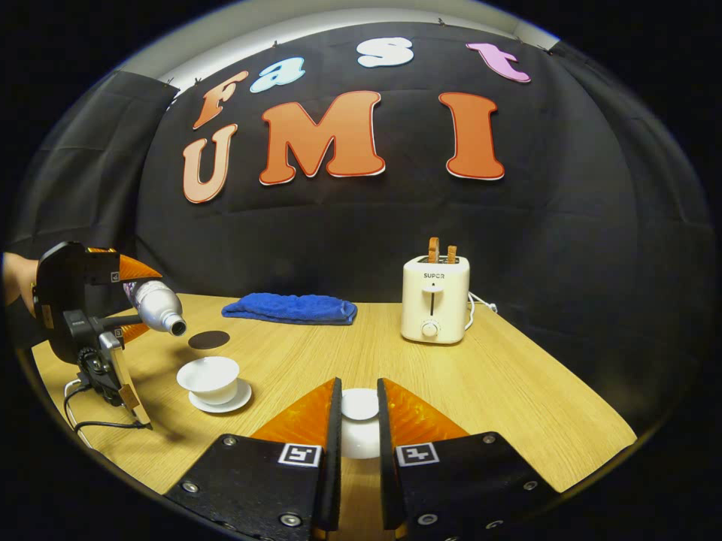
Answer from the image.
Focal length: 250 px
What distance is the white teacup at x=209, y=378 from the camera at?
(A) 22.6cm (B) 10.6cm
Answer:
A
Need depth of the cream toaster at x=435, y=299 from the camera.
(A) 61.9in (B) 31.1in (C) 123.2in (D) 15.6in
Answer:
D
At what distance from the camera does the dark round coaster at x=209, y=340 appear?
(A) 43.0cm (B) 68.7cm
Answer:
A
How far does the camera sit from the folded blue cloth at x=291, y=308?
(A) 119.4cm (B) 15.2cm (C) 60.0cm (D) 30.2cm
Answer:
C
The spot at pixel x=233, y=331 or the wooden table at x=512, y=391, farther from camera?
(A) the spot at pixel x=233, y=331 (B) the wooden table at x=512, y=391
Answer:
A
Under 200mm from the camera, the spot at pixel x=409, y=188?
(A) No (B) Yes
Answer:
A
